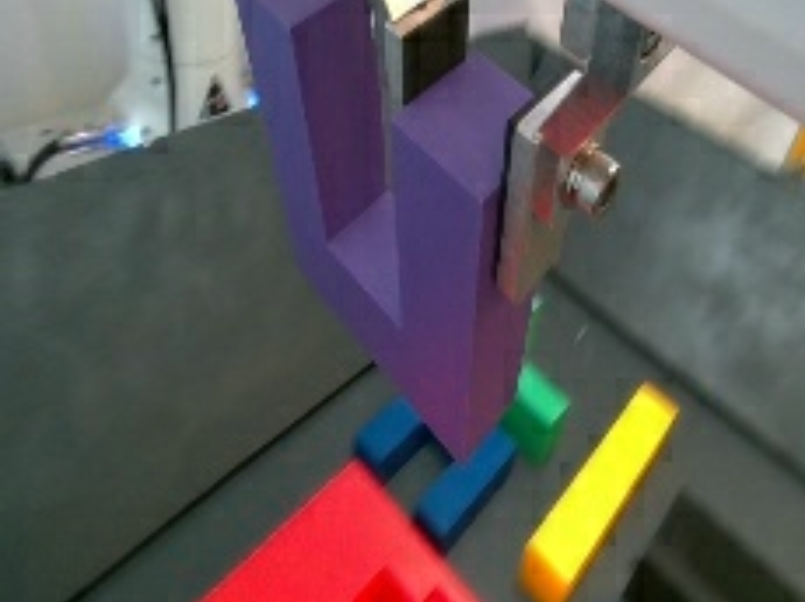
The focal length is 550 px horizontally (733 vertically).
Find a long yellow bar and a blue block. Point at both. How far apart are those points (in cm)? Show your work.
Long yellow bar: pixel (565, 544), depth ≈ 41.6 cm
Blue block: pixel (449, 505), depth ≈ 43.0 cm
Offset across the image ≈ 9.0 cm
Depth offset = 43.0 - 41.6 = 1.4 cm
Total distance = sqrt(offset across the image^2 + depth offset^2) = sqrt(9.0^2 + 1.4^2) = 9.1 cm
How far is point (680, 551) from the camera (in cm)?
45.9
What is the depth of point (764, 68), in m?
0.065
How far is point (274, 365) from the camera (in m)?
0.475
